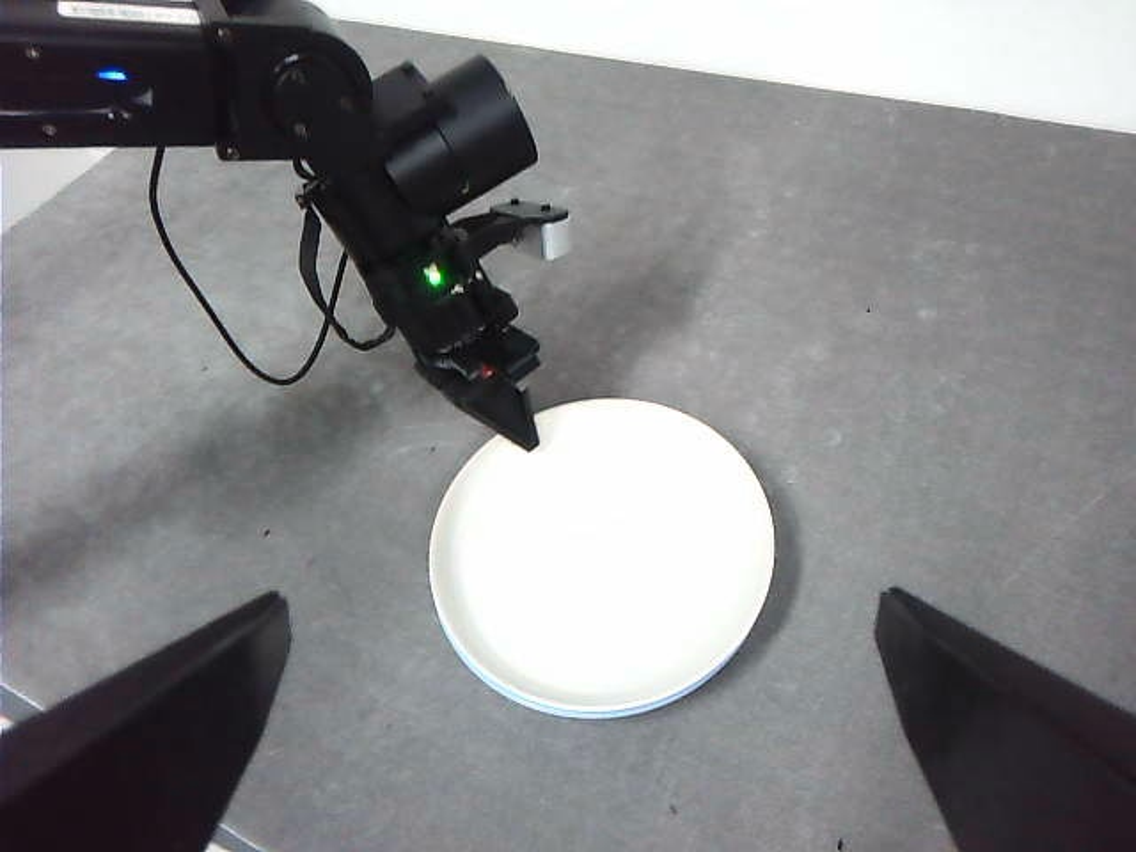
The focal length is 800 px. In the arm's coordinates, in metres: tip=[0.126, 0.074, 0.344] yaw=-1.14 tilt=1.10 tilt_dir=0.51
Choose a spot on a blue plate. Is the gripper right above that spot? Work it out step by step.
Blue plate: pixel (586, 709)
Spot straight below the gripper: below the picture
Error right in the picture ≈ -0.044 m
Error up in the picture ≈ 0.110 m
Picture right, in the arm's axes = (cos(yaw), sin(yaw)) = (cos(-1.14), sin(-1.14)) = (0.418, -0.909)
Picture up, in the arm's axes = (-sin(yaw), cos(yaw)) = (0.909, 0.418)
Move = error right × picture right + error up × picture up = -0.044 × (0.418, -0.909) + 0.110 × (0.909, 0.418) = (0.082, 0.086) m
Goal = tip + move = (0.126, 0.074) + (0.082, 0.086) = (0.208, 0.160) m
Distance to move = √(0.082² + 0.086²) = 0.119 m
Lined up (within 0.02 m)? 0.119 ≥ 0.02, so no
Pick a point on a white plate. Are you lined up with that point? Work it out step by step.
White plate: pixel (604, 542)
Spot straight below the gripper: below the picture
Error right in the picture ≈ -0.034 m
Error up in the picture ≈ 0.218 m
Picture right, in the arm's axes = (cos(yaw), sin(yaw)) = (cos(-1.14), sin(-1.14)) = (0.418, -0.909)
Picture up, in the arm's axes = (-sin(yaw), cos(yaw)) = (0.909, 0.418)
Move = error right × picture right + error up × picture up = -0.034 × (0.418, -0.909) + 0.218 × (0.909, 0.418) = (0.184, 0.122) m
Goal = tip + move = (0.126, 0.074) + (0.184, 0.122) = (0.310, 0.196) m
Distance to move = √(0.184² + 0.122²) = 0.221 m
Lined up (within 0.02 m)? 0.221 ≥ 0.02, so no
